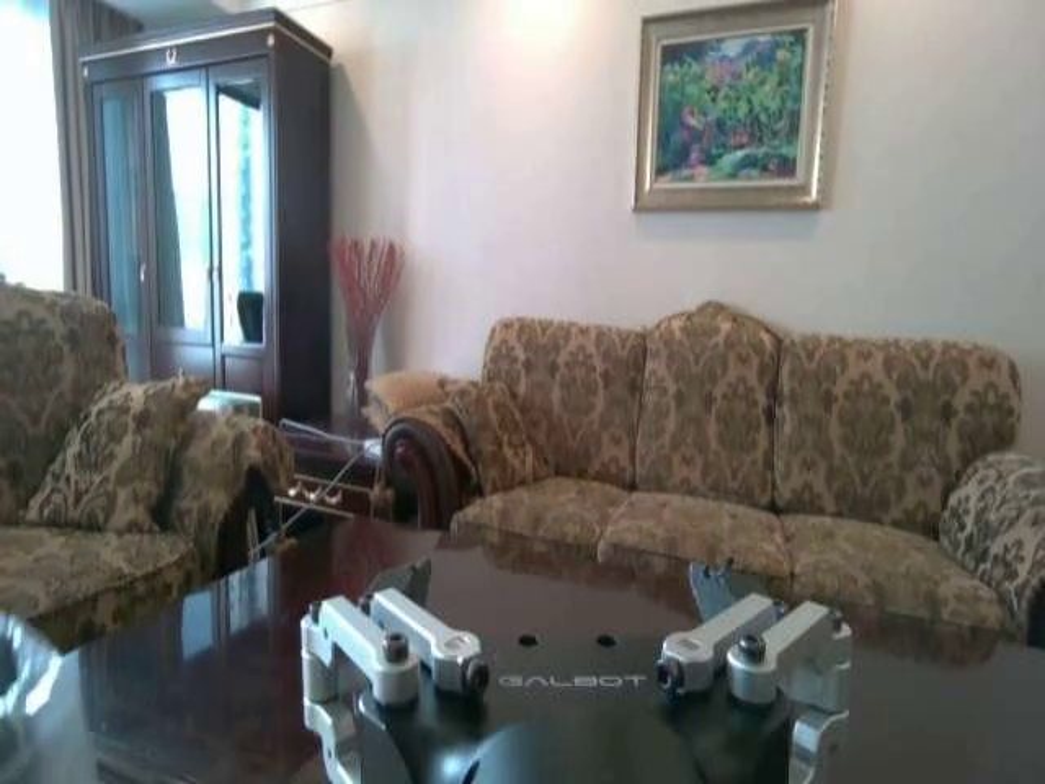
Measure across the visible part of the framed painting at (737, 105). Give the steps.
Actual span ≈ 77.8 cm
Opposite edges: (640, 105), (825, 105)
Span in the image = 825 − 640 = 185 px
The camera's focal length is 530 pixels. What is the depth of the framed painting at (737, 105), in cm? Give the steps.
Depth = focal length × actual span / span in the image = 530 × 77.8 / 185 = 222.9 cm
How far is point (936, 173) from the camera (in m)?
2.129
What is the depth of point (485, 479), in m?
2.005
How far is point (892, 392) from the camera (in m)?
1.934
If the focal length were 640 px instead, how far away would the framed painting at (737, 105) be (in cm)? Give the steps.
Depth = focal length × actual span / span in the image = 640 × 77.8 / 185 = 269.1 cm
